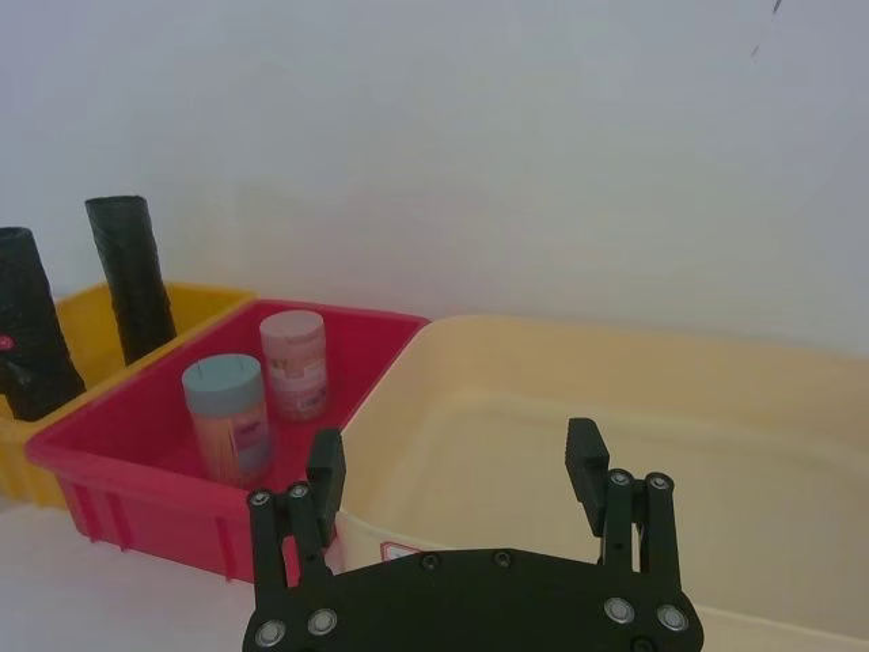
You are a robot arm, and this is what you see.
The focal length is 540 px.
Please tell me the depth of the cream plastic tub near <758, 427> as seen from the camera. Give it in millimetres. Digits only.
396
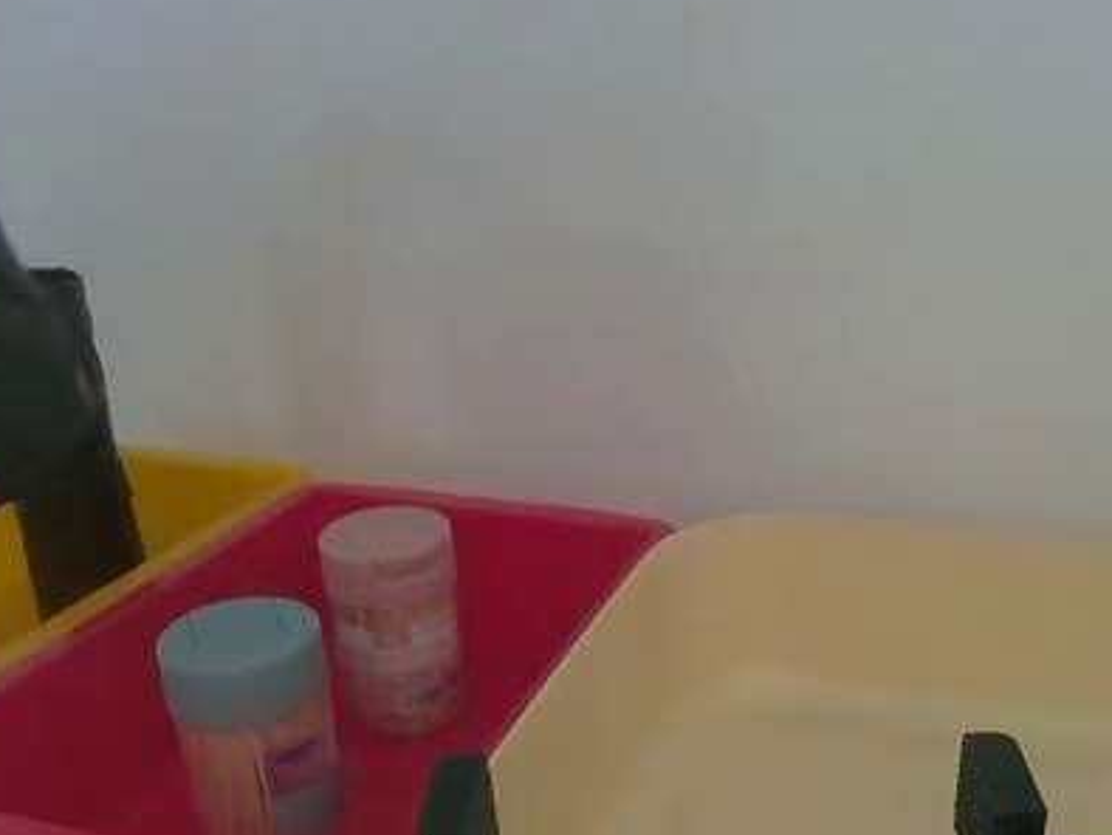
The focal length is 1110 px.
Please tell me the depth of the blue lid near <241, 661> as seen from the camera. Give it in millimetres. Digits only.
335
